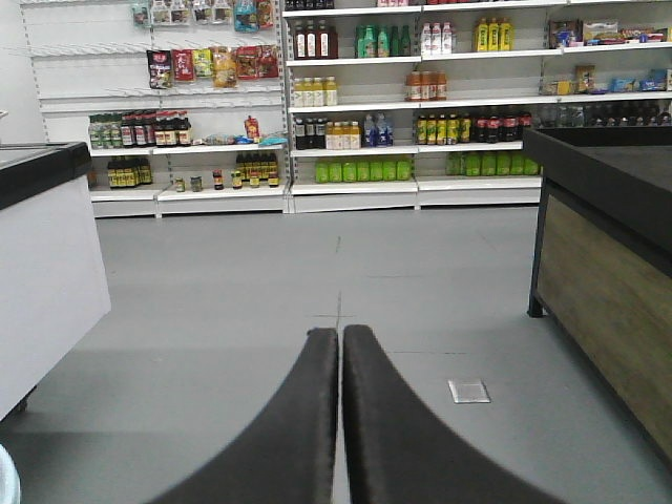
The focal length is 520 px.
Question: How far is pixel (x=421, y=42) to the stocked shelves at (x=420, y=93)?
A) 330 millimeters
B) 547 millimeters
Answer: A

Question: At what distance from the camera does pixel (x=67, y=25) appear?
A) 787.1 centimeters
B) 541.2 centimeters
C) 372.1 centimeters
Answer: C

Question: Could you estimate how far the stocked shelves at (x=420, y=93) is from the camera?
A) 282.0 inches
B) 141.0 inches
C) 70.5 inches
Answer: B

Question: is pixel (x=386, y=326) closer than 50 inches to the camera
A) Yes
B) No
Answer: B

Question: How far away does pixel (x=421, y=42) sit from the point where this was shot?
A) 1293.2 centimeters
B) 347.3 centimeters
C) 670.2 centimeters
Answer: B

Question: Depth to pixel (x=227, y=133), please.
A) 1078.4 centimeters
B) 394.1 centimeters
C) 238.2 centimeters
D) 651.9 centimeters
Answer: B

